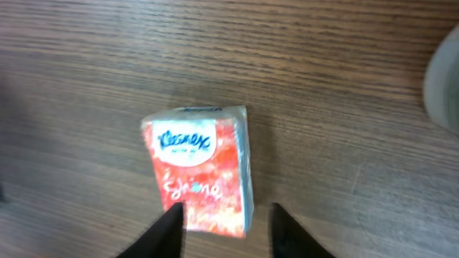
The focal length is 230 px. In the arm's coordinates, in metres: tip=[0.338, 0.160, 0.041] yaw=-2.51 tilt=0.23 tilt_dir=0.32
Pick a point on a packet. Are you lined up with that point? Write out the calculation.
Packet: pixel (195, 136)
Spot straight below the gripper: (237, 179)
Offset right in the image ≈ -0.021 m
Offset up in the image ≈ 0.022 m
Image right, in the arm's axes = (cos(yaw), sin(yaw)) = (cos(-2.51), sin(-2.51)) = (-0.807, -0.590)
Image up, in the arm's axes = (-sin(yaw), cos(yaw)) = (0.590, -0.807)
Move = offset right · image right + offset up · image up = -0.021 · (-0.807, -0.590) + 0.022 · (0.590, -0.807) = (0.030, -0.005) m
Goal = tip + move = (0.338, 0.160) + (0.030, -0.005) = (0.368, 0.155) m
Length of the move = √(0.030² + (-0.005)²) = 0.030 m
Lined up (within 0.02 m)? 0.030 ≥ 0.02, so no
